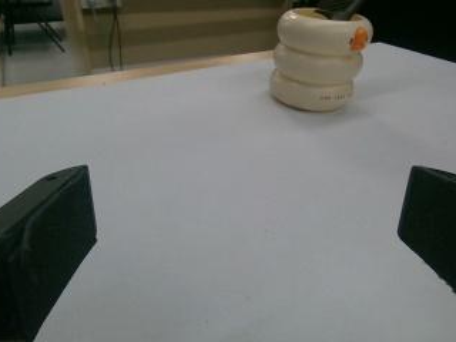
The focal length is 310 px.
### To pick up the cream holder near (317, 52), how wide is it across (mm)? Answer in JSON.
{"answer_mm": 98}

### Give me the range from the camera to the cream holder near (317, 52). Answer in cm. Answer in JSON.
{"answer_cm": 32.6}

